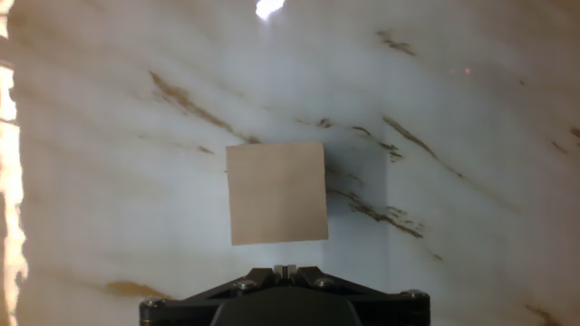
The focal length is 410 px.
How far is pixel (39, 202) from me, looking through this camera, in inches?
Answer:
11.5 in.
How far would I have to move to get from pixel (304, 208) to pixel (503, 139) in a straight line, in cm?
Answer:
16.1 cm.
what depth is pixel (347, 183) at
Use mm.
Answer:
296 mm.
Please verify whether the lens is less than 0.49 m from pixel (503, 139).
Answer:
Yes.
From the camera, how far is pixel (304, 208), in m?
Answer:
0.238 m.
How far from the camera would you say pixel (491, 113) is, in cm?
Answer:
29.4 cm.
